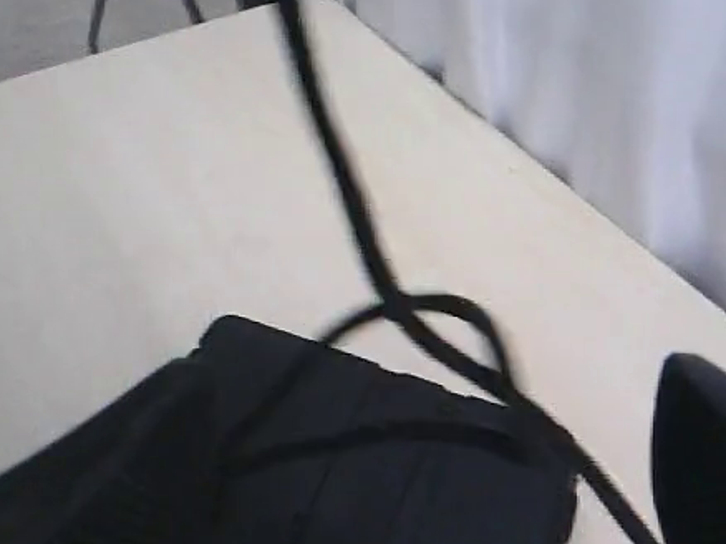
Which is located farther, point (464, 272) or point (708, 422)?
point (464, 272)

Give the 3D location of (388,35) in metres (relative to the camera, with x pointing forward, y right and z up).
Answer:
(0.784, 0.025, 0.230)

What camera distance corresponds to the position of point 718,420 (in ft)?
0.313

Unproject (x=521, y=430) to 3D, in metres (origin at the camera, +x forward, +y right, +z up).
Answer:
(0.423, 0.082, -0.081)

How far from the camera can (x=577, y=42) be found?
0.564 metres

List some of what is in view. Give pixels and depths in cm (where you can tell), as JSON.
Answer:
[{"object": "cord", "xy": [353, 214]}, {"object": "case", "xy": [380, 539], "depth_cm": 37.9}]

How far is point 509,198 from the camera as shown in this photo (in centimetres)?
62.8

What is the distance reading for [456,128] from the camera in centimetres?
69.0

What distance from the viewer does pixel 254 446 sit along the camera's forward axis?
415mm

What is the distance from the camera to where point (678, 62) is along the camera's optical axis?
1.621 feet

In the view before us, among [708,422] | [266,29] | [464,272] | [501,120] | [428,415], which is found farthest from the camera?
[266,29]

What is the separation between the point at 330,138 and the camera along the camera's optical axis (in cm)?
68.1

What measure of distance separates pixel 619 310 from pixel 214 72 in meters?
0.424

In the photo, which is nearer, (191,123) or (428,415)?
(428,415)

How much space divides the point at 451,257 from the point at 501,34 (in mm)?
194

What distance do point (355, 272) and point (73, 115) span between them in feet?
0.988

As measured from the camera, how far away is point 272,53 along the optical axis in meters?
0.771

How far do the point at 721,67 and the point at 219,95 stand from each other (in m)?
0.425
